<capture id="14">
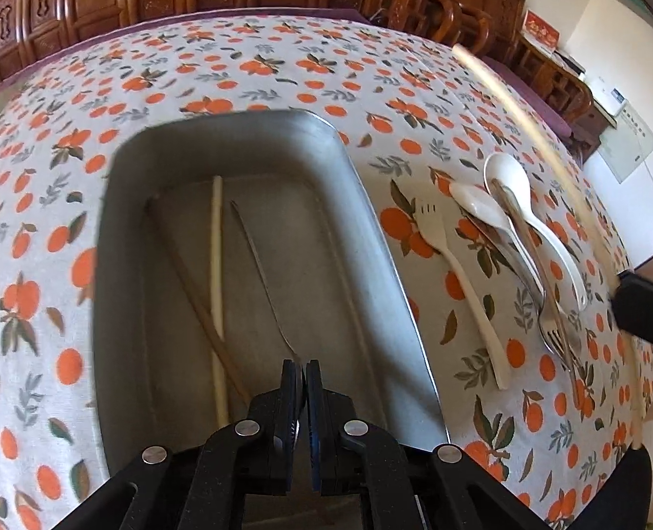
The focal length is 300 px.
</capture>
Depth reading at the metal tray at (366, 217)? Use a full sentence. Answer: The distance between the lens and the metal tray at (366, 217) is 0.136 m.
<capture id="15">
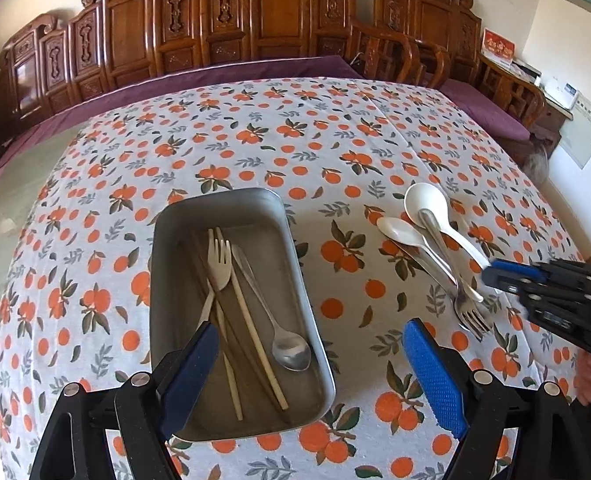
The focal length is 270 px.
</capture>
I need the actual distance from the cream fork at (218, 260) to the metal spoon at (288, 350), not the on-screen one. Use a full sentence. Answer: Between the cream fork at (218, 260) and the metal spoon at (288, 350), the distance is 0.116 m.
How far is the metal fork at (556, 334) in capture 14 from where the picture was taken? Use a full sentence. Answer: The z-distance from the camera to the metal fork at (556, 334) in capture 14 is 0.189 m.
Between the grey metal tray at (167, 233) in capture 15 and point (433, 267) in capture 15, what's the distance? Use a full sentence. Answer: The segment joining the grey metal tray at (167, 233) in capture 15 and point (433, 267) in capture 15 has a length of 0.284 m.
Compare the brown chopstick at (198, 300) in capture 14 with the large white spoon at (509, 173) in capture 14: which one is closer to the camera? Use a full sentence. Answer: Measured from the camera, the closer of the brown chopstick at (198, 300) in capture 14 and the large white spoon at (509, 173) in capture 14 is the brown chopstick.
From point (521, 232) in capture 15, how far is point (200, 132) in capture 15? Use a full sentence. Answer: The actual distance between point (521, 232) in capture 15 and point (200, 132) in capture 15 is close to 0.559 m.
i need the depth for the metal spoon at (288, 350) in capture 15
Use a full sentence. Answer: The camera's distance to the metal spoon at (288, 350) in capture 15 comes out to 0.203 m.
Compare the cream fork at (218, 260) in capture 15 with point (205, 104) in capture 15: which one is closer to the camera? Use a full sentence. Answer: Looking at the cream fork at (218, 260) in capture 15 and point (205, 104) in capture 15, the camera sits closer to the cream fork at (218, 260) in capture 15.
